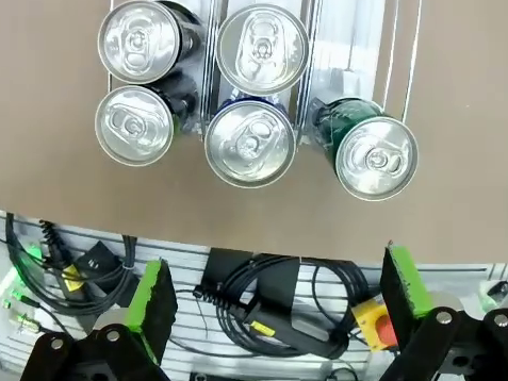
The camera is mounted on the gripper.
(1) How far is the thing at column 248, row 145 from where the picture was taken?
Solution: Approximately 217 millimetres.
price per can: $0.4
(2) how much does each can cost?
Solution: $0.4 per can
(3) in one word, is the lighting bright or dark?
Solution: bright
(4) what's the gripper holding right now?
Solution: nothing
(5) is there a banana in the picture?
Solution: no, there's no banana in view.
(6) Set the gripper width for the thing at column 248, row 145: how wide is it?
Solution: 51 millimetres, roughly.
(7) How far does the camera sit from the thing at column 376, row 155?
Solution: 217 millimetres.
